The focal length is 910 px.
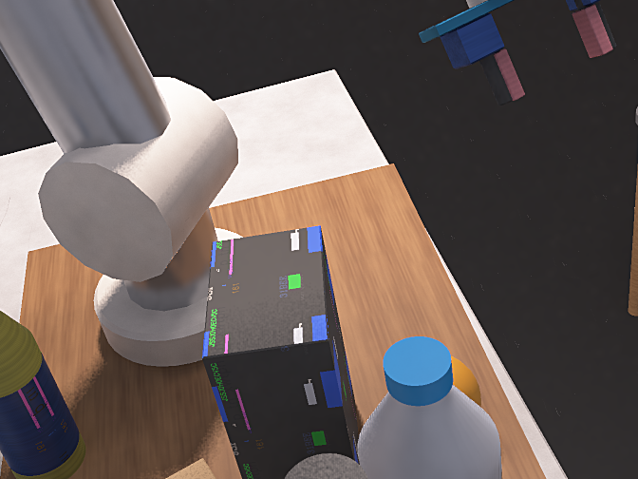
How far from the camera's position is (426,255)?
0.751 meters

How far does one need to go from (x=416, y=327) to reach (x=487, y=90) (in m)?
2.027

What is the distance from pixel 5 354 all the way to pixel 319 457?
12.22 inches

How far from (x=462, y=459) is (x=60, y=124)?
354 mm

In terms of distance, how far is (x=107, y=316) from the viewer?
2.289 ft

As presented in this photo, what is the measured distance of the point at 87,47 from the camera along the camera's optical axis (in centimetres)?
57.6

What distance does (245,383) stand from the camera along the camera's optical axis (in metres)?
0.480

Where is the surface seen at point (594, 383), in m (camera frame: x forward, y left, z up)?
(1.709, -0.514, -0.268)

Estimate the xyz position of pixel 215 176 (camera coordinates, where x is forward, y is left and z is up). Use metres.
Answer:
(0.660, 0.076, 0.046)

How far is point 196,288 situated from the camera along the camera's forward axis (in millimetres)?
689

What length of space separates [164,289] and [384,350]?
171mm

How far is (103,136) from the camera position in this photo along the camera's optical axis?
60.3 cm

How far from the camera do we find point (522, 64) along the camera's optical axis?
2.698 meters

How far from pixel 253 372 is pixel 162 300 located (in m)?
0.228

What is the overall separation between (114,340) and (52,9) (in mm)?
262

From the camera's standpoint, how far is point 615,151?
7.473 ft

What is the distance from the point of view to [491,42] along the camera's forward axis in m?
0.481

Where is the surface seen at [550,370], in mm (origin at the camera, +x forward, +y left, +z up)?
(1751, -442, -250)
